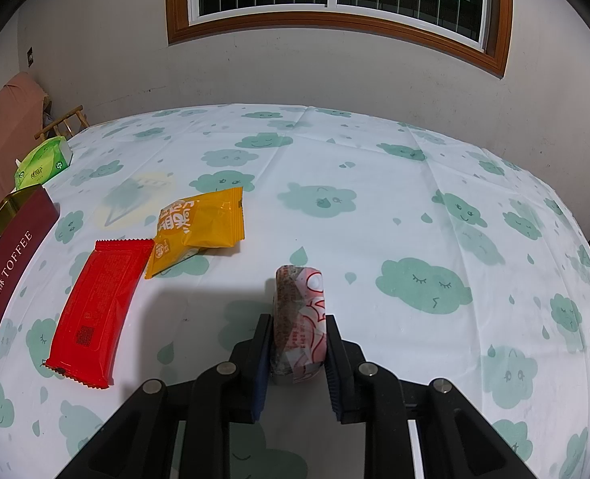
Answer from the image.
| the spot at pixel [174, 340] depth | 5 in |
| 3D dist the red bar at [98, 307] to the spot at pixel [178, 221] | 3 in |
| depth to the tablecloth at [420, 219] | 8 in |
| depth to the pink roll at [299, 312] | 4 in |
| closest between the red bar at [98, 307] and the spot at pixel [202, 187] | The red bar at [98, 307] |
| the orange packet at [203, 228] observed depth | 6 in |
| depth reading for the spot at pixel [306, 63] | 33 in |
